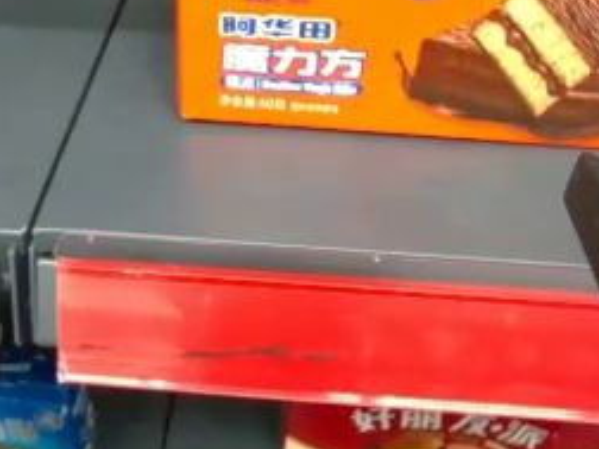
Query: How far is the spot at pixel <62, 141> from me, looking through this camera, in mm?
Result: 271 mm
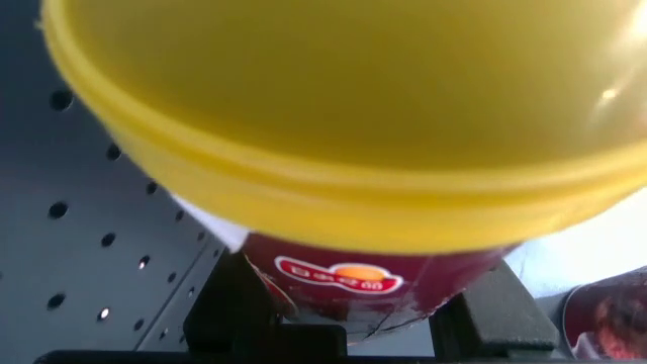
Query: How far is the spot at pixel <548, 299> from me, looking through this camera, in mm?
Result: 210 mm
